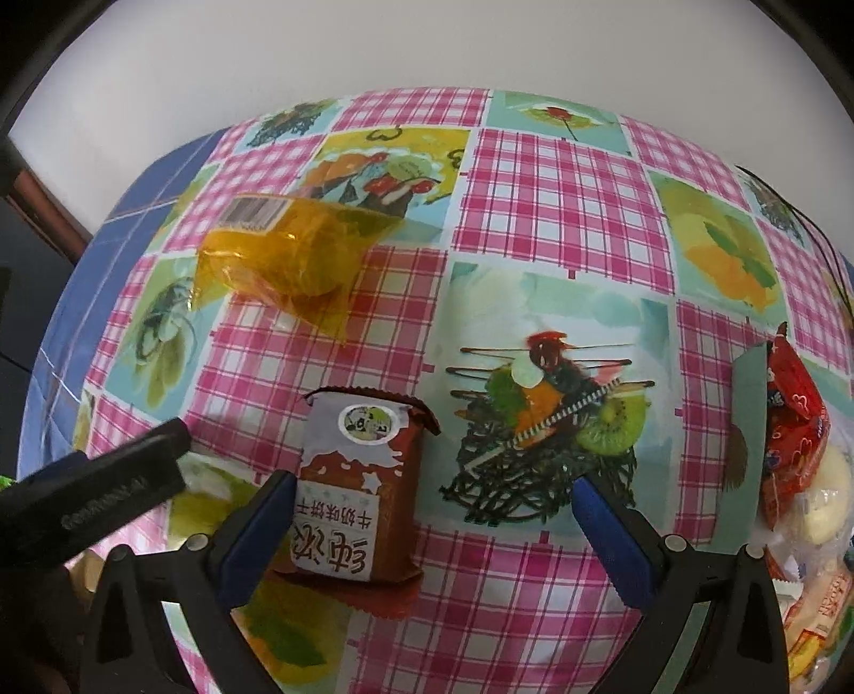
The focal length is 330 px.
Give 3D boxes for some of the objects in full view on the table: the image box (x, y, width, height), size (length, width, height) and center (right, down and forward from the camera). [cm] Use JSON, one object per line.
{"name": "yellow plastic snack packet", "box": [191, 194, 210, 146], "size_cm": [9.5, 5.8, 4.6], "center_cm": [-6.9, -4.5, 14.3]}

